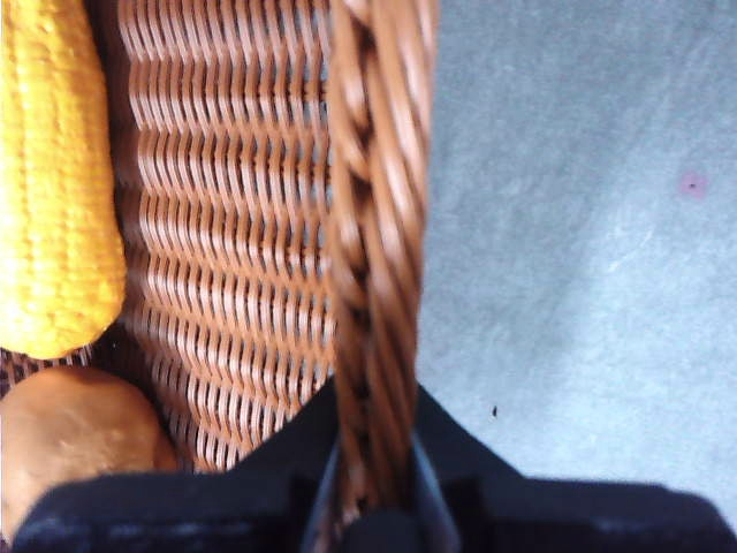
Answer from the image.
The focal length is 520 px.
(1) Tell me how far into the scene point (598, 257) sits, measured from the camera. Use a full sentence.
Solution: Point (598, 257) has a depth from the camera of 227 millimeters.
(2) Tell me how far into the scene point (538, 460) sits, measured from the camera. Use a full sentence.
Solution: Point (538, 460) has a depth from the camera of 255 millimeters.
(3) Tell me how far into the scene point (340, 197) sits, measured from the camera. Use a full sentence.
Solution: Point (340, 197) has a depth from the camera of 85 millimeters.
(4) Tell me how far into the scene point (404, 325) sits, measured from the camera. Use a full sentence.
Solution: Point (404, 325) has a depth from the camera of 86 millimeters.
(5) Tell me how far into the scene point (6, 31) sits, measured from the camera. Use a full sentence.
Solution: Point (6, 31) has a depth from the camera of 167 millimeters.
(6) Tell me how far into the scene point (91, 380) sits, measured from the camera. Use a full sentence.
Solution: Point (91, 380) has a depth from the camera of 200 millimeters.
